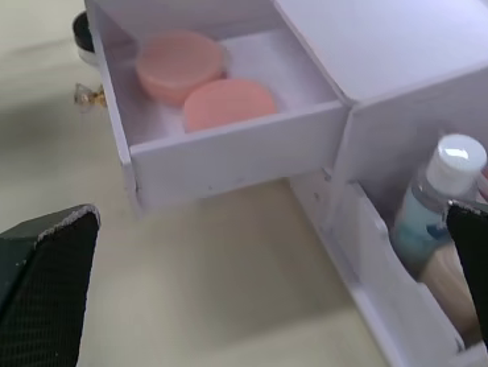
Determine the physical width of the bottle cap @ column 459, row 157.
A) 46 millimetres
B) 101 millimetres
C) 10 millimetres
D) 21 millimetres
D
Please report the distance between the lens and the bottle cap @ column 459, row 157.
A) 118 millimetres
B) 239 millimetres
B
